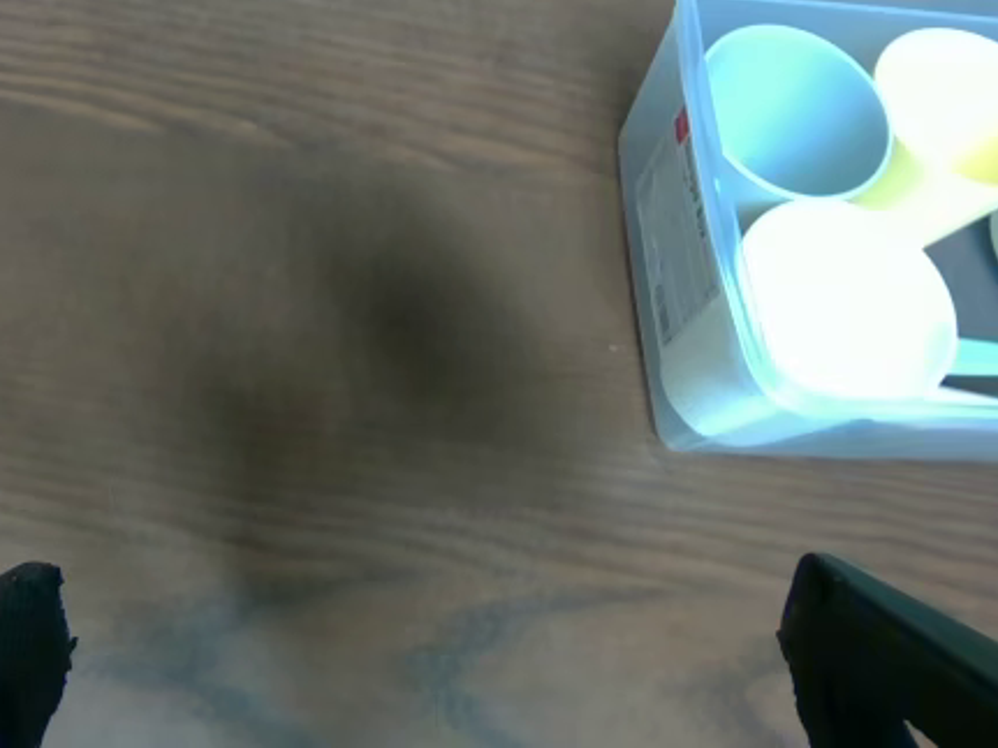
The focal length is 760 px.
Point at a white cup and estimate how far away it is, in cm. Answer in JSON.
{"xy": [846, 295], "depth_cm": 24.3}
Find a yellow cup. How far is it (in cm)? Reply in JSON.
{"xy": [978, 114], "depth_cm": 30.0}
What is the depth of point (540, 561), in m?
0.288
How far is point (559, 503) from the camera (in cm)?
29.8
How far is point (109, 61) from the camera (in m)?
0.355
